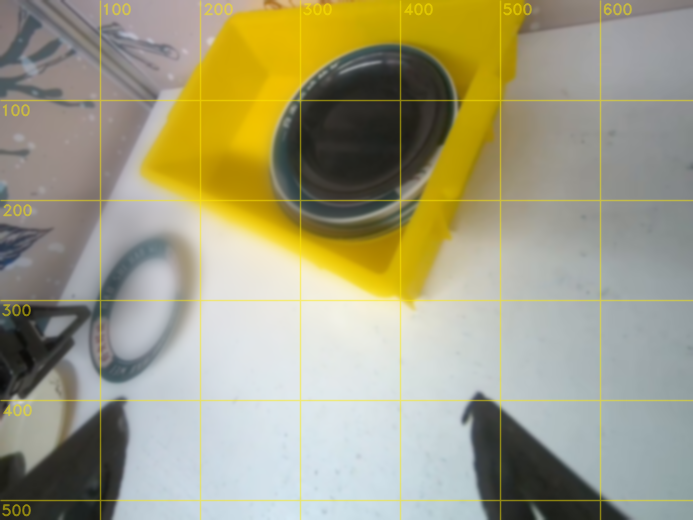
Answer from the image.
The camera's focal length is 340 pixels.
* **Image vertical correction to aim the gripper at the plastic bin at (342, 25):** Up
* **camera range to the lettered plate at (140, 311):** 476 millimetres
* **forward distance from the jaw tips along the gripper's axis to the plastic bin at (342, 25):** 358 millimetres
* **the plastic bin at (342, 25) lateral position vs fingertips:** Right 49 millimetres
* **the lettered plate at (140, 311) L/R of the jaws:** Left
